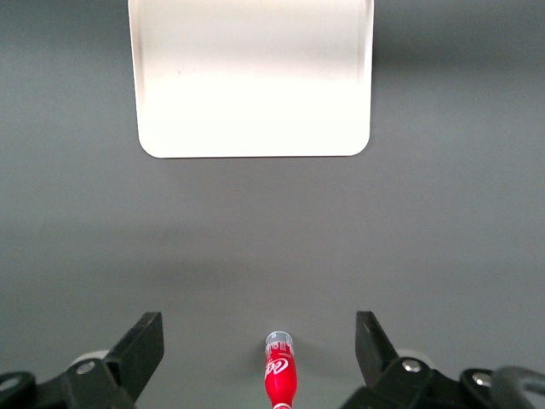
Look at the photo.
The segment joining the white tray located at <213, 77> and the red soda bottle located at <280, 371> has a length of 0.48 m.
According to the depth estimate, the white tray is 0.52 m from the camera.
